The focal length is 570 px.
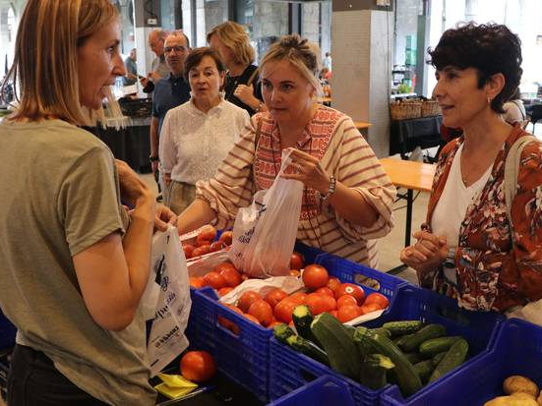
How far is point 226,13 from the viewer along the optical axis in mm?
14291

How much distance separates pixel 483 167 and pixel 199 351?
0.95 meters

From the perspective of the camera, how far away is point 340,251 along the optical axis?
2.07m

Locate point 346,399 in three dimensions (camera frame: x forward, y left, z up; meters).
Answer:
(1.14, -0.15, -0.40)

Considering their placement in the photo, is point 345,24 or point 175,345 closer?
point 175,345

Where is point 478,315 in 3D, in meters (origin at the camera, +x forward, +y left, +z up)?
(1.47, -0.55, -0.30)

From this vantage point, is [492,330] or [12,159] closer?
[12,159]

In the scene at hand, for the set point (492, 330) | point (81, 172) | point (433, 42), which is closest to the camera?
point (81, 172)

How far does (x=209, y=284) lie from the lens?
1858 millimetres

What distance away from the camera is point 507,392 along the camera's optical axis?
1.30m

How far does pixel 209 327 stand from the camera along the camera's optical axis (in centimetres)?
160

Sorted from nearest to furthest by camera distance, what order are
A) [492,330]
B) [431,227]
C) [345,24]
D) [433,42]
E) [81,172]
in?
[81,172] < [492,330] < [431,227] < [345,24] < [433,42]

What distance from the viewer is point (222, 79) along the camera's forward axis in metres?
3.46

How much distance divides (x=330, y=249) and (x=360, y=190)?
0.30 metres

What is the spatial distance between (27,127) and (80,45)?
0.17 metres

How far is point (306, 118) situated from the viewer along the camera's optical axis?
6.64 feet

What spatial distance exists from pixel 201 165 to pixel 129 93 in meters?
5.07

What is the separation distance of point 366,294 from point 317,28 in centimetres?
1296

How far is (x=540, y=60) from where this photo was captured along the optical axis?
483 inches

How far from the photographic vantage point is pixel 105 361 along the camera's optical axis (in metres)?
1.11

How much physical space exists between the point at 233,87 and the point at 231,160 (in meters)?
1.73

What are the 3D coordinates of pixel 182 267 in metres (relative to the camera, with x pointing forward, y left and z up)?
(1.40, 0.22, -0.16)

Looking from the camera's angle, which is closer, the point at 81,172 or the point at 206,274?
the point at 81,172
